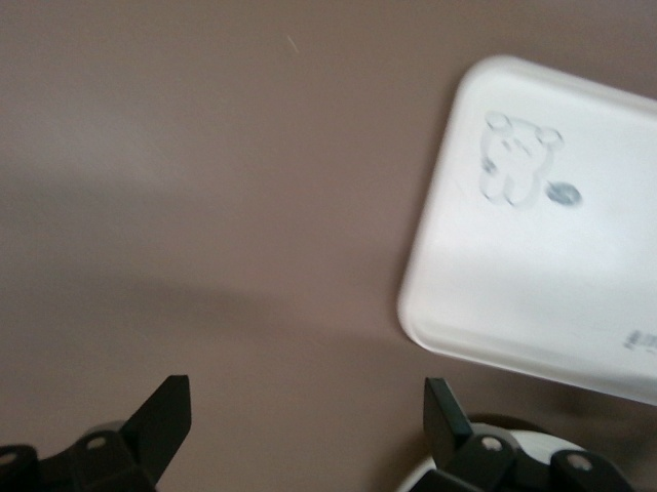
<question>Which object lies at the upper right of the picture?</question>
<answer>It is a white, tray-like object with rounded corners.</answer>
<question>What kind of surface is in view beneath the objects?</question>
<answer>A smooth brown surface</answer>
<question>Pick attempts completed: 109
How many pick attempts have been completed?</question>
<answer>109 pick attempts</answer>
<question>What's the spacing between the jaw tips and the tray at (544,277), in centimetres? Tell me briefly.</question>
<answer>Roughly 22.4 centimetres.</answer>
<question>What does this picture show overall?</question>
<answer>A smooth brown surface is seen from above, with a white rounded-corner tray or similar item on the right that has a faint cartoon animal drawn on it. Two black gripper fingers reach in from the bottom edge, and part of a round white object is visible near the right-hand one.</answer>
